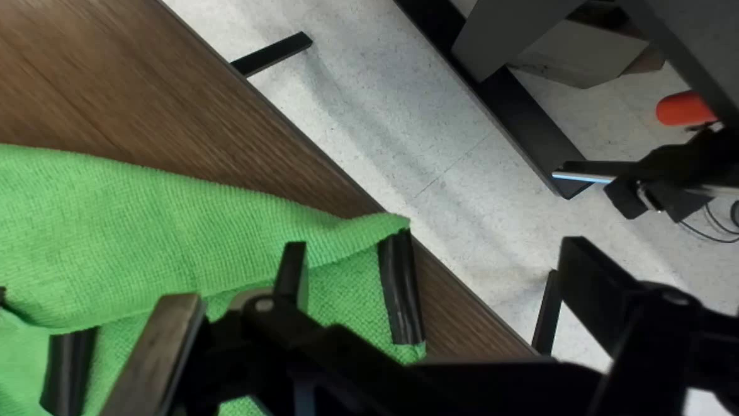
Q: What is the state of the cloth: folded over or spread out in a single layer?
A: Folded over.
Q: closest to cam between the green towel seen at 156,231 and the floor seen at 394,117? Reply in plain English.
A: The green towel sits closer.
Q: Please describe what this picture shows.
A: The picture shows a green cloth lying on a brown wood-grain table, with black gripper parts in the foreground and a pale floor with dark metal framework beyond the table's edge.
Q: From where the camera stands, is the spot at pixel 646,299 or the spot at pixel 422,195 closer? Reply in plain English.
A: Going with the spot at pixel 646,299.
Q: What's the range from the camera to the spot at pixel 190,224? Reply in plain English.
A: Depth: 23.8 centimetres.
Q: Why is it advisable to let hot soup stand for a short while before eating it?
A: Allowing it to cool helps to prevent burns to the mouth.
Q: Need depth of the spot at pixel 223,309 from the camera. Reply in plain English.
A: Maybe 24.4 centimetres.
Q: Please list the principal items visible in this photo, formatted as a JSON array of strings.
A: ["green cloth", "brown wood-grain tabletop", "black gripper parts", "black strips on the cloth", "pale speckled floor", "dark metal frame", "orange-red object", "thin black cable"]
